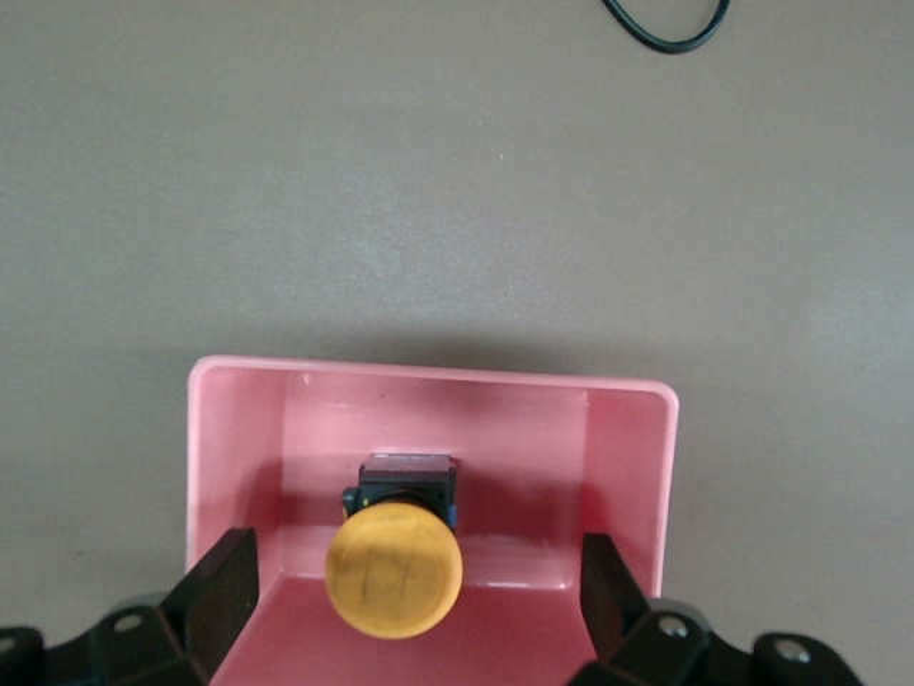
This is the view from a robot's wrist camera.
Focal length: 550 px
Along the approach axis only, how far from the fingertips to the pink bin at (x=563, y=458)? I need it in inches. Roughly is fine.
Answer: The pink bin at (x=563, y=458): 3 inches.
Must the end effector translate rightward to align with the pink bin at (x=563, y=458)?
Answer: yes
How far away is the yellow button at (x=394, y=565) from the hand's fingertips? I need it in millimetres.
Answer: 13 millimetres, roughly.
